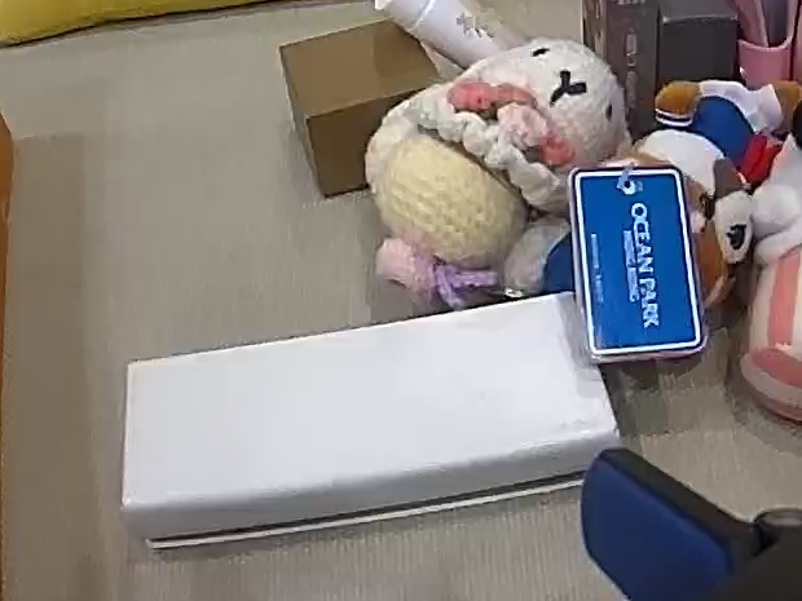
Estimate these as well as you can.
### Which of the flat white rectangular cardboard box and the beige fabric sofa seat is at the front, depth-wise?
the flat white rectangular cardboard box

### Give me the longest visible dimension of the flat white rectangular cardboard box. Report lengths in inches. A rough figure will do.
6 inches

